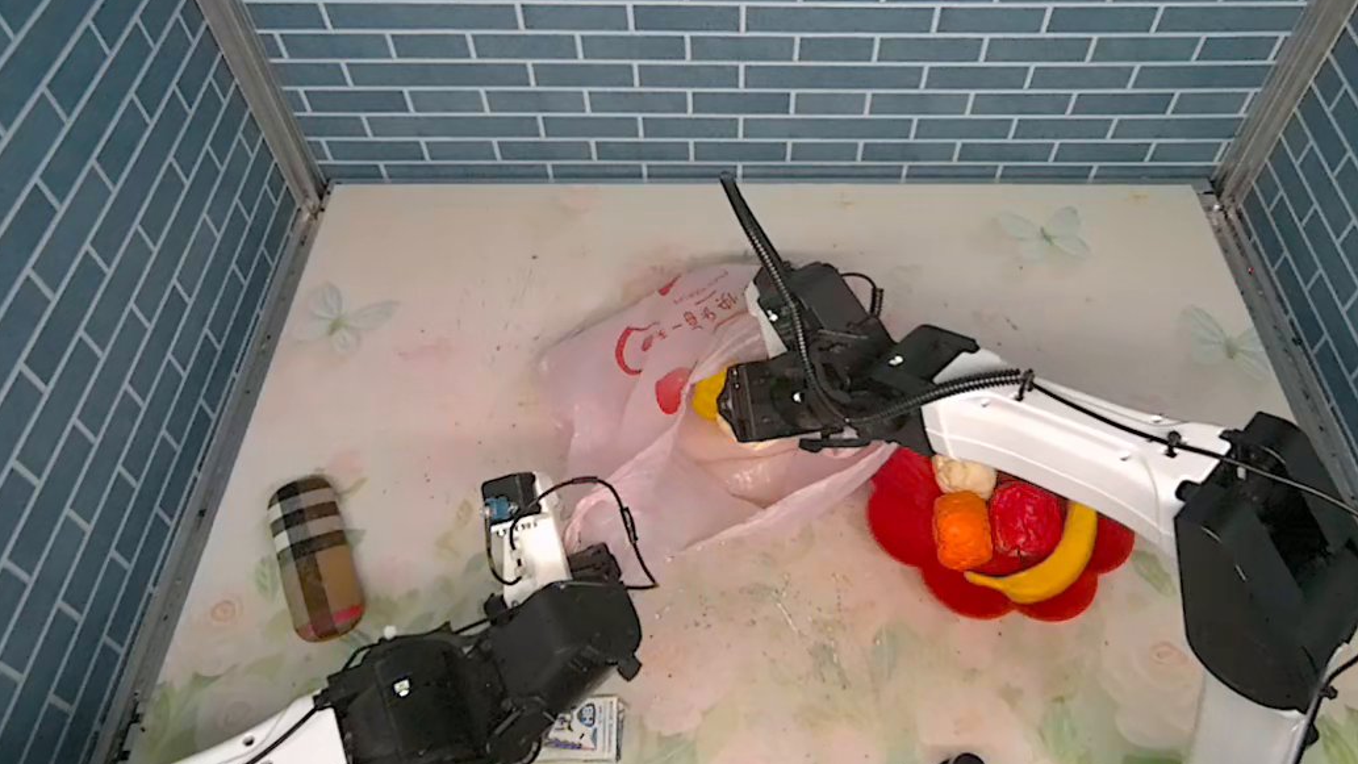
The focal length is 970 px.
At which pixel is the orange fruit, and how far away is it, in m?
(960, 516), 0.889 m
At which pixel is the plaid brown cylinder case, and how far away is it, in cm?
(322, 576), 87.5 cm
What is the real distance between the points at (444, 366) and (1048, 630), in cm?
66.9
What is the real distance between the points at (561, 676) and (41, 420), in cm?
52.2
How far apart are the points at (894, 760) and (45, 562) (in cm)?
71.6
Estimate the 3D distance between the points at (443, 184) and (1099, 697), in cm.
95.6
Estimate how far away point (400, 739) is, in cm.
52.2
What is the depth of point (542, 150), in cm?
123.4
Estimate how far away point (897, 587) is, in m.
0.900
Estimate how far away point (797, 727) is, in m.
0.827
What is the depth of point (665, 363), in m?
0.913
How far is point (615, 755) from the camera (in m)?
0.800
